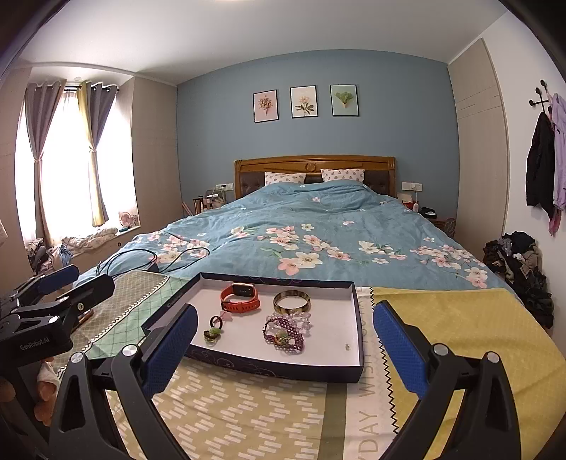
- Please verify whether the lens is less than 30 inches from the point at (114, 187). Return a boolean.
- false
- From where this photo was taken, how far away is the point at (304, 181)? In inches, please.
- 85.9 inches
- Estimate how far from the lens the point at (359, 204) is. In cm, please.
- 165.2 centimeters
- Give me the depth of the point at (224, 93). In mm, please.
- 2181 millimeters
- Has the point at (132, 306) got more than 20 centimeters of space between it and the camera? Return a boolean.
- true
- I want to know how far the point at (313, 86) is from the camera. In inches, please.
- 76.3 inches
